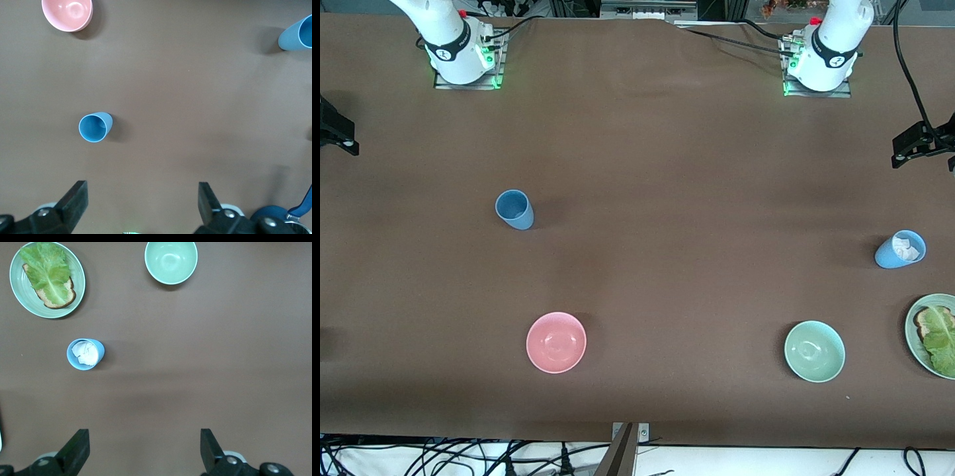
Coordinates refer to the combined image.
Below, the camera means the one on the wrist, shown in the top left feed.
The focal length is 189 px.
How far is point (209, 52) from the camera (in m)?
0.564
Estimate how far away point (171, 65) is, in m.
0.575
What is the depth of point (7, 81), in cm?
60.3
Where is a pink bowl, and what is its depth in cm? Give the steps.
Position in the image: (68, 13)
Edge pixels: (45, 16), (91, 16)
Size in pixels = 91 - 45 = 46 px
Physical size ≈ 12.9 cm
Depth = focal length × physical size / size in pixels = 189 × 12.9 / 46 = 53.0 cm
